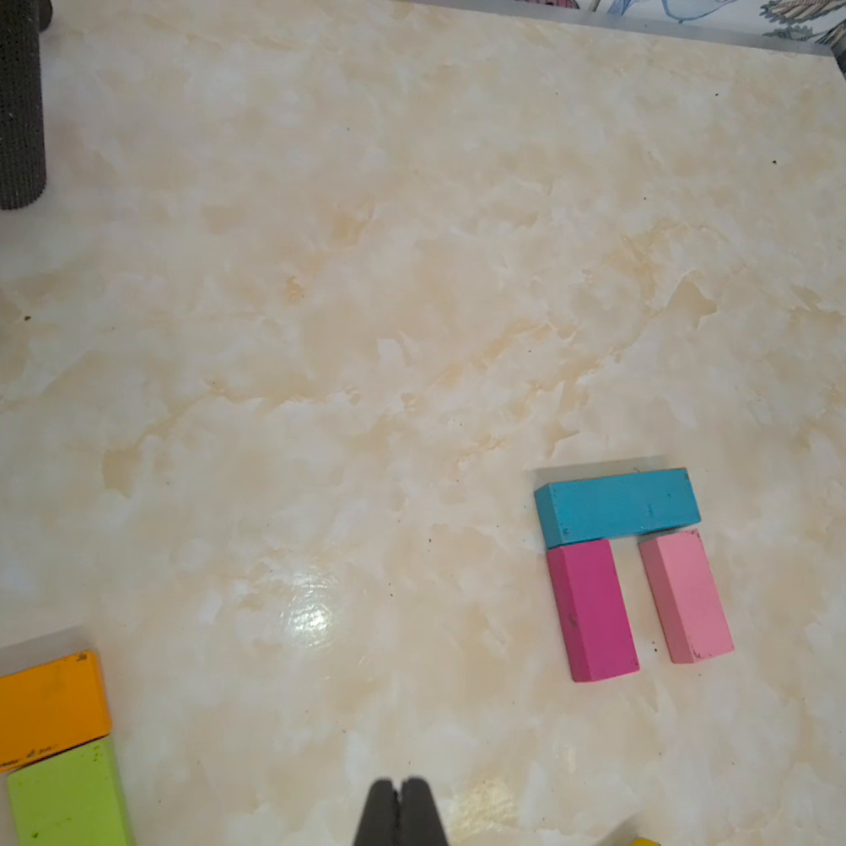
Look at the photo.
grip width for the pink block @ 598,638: 1.3 inches
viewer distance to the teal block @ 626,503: 11.4 inches
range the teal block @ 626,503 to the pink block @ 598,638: 2.7 inches
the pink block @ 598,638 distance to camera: 10.4 inches
